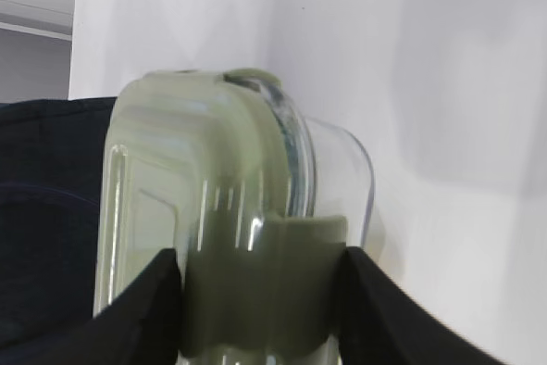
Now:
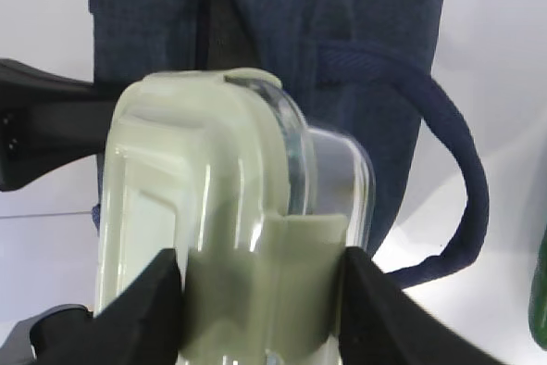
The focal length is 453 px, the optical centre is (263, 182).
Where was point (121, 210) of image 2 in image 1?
moved
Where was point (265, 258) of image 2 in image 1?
moved
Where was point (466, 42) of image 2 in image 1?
hidden
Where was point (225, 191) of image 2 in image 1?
moved
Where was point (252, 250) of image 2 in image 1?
moved
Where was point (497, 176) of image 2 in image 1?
hidden
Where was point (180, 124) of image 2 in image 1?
moved
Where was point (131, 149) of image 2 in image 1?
moved
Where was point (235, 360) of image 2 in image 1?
moved
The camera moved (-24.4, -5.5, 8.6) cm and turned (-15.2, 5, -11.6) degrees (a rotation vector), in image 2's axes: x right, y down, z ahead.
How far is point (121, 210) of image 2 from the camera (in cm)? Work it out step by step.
Match in image 1: it moved, so can't triangulate
Depth by eye ≈ 14.9 cm
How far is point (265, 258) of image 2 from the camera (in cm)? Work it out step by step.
Match in image 1: it moved, so can't triangulate
Depth by eye ≈ 9.5 cm
